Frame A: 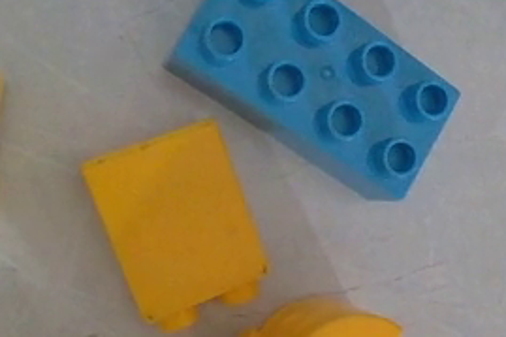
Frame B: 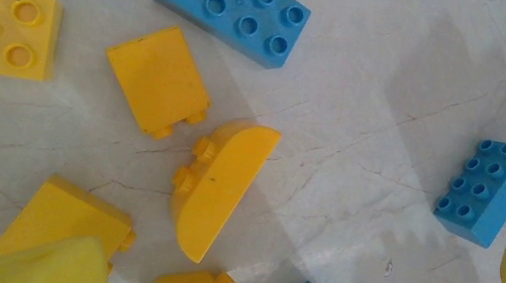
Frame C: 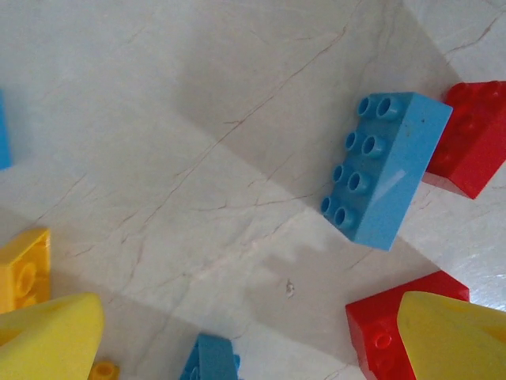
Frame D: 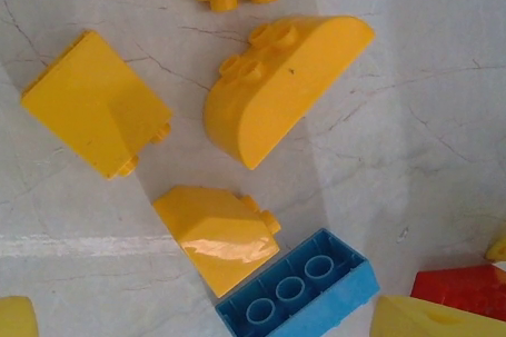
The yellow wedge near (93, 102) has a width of 1.5 inches.
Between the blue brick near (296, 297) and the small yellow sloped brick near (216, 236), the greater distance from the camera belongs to the blue brick.
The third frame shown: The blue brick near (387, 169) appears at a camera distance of 4.8 inches.
